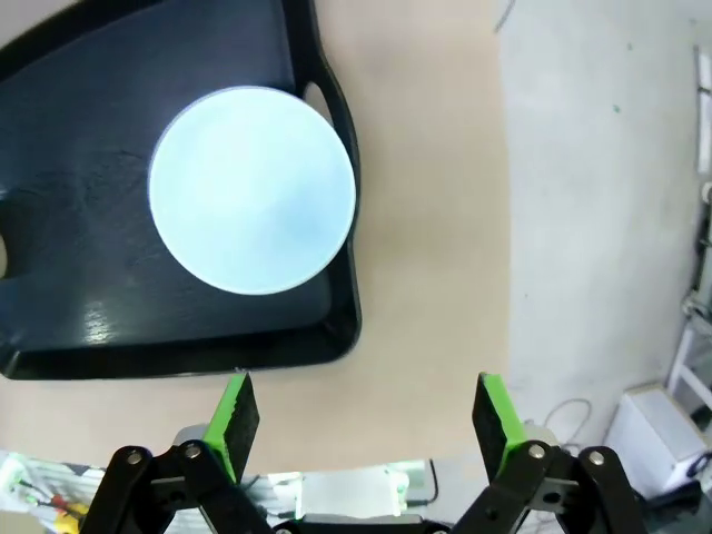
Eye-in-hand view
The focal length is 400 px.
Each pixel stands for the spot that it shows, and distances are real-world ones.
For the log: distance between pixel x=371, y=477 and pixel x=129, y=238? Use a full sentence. In the real scene, pixel x=371, y=477 and pixel x=129, y=238 are separated by 17.7 inches, point to point.
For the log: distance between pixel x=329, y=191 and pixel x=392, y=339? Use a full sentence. In the real scene, pixel x=329, y=191 and pixel x=392, y=339 are separated by 5.8 inches, point to point.
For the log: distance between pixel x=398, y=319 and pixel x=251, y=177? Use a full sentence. In the real scene, pixel x=398, y=319 and pixel x=251, y=177 are separated by 6.3 inches, point to point.
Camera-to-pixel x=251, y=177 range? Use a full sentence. The depth of pixel x=251, y=177 is 8.1 inches.
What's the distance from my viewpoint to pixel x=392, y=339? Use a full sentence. Pixel x=392, y=339 lies at roughly 12.4 inches from the camera.
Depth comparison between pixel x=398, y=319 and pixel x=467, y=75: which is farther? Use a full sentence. Of the pair pixel x=398, y=319 and pixel x=467, y=75, the one farther out is pixel x=398, y=319.
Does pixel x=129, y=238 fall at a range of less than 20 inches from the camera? Yes.
